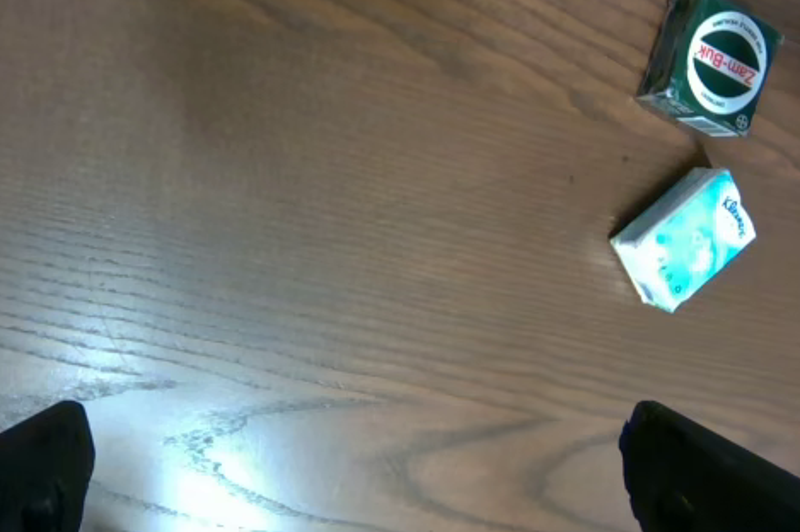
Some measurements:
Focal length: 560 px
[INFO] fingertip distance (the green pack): 32 centimetres
